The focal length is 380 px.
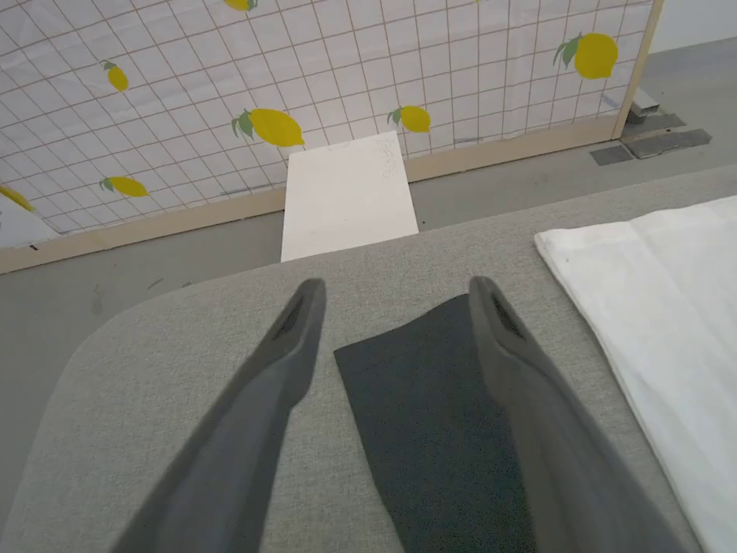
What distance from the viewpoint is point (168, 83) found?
627 millimetres

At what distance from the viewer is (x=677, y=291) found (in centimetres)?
21.3

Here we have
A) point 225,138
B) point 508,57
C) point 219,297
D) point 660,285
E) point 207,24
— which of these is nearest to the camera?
point 660,285

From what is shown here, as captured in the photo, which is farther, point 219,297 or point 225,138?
point 225,138

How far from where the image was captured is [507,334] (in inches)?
3.69

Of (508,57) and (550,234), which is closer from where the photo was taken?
(550,234)

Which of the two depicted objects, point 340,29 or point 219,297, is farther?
point 340,29

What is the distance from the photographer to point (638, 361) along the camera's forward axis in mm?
194

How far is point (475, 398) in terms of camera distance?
0.674 ft

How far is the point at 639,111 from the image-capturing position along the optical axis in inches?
28.92

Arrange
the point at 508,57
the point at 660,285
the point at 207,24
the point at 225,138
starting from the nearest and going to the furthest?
the point at 660,285 → the point at 207,24 → the point at 508,57 → the point at 225,138

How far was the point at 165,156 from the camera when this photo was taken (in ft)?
2.44

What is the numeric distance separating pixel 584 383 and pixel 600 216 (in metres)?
0.14

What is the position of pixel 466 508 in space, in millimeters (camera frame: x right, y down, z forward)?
(46, 109, 177)

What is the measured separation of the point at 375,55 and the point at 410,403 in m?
0.60

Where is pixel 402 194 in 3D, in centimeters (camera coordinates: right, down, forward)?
(5.8, -13.8, 63.1)

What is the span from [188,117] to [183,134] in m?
0.04

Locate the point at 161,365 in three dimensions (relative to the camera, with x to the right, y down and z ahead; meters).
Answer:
(-0.150, 0.064, 0.278)

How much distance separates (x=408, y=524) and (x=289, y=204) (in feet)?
1.92

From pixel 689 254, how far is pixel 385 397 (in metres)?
0.21

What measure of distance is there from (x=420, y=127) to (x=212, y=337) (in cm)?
60.6

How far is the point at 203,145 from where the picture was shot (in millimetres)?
731

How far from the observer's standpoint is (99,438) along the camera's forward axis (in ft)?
0.83
